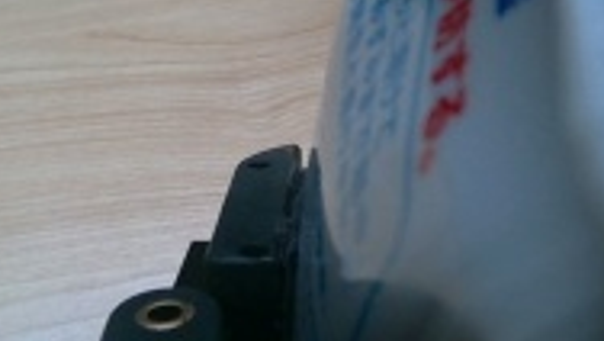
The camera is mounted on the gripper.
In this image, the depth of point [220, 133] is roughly 22.0 cm.
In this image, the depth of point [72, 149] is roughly 21.4 cm.
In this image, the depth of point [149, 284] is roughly 18.8 cm.
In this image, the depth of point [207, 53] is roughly 24.1 cm.
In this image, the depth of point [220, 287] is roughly 8.0 cm.
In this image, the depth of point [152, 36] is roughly 24.4 cm.
